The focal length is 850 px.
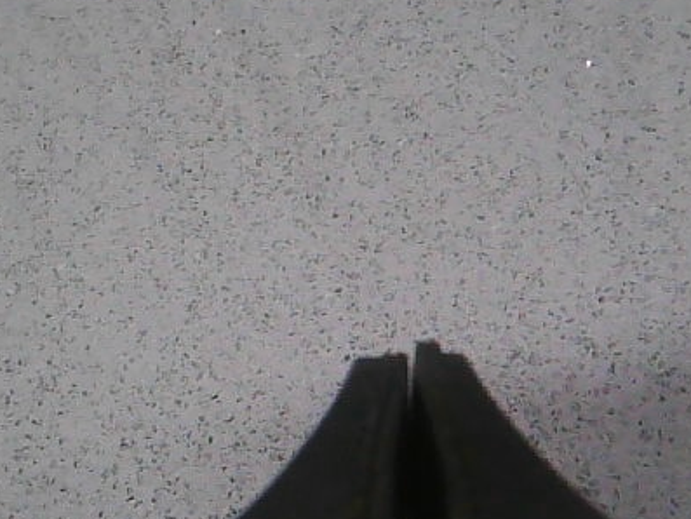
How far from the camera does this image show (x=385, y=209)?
0.37 meters

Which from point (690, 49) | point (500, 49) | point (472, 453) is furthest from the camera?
point (500, 49)

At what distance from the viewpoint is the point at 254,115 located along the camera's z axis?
0.41 meters

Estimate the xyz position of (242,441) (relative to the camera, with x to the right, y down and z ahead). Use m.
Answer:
(-0.040, 0.072, 0.348)

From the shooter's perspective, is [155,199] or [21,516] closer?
[21,516]

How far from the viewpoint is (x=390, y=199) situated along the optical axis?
0.37 meters

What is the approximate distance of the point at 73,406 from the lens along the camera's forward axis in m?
0.38

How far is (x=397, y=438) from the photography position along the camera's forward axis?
0.331 feet

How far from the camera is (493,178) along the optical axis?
1.180ft

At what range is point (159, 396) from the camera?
14.45 inches

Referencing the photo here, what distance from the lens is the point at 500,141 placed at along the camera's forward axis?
36.6cm

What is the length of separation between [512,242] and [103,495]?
0.633 feet

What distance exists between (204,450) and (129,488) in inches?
1.31

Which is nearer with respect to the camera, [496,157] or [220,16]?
[496,157]

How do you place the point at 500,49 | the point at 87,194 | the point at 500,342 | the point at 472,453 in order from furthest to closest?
the point at 87,194
the point at 500,49
the point at 500,342
the point at 472,453

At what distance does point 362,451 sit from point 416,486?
19 mm

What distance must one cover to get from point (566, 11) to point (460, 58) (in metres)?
0.05

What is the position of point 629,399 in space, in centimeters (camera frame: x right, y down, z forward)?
(10.3, 5.1, 30.8)

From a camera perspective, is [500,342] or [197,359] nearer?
[500,342]

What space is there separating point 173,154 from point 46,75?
0.325ft

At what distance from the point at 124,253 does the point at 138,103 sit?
83 millimetres

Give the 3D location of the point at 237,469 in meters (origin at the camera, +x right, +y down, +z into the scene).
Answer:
(-0.042, 0.082, 0.344)

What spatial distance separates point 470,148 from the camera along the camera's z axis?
0.37 m
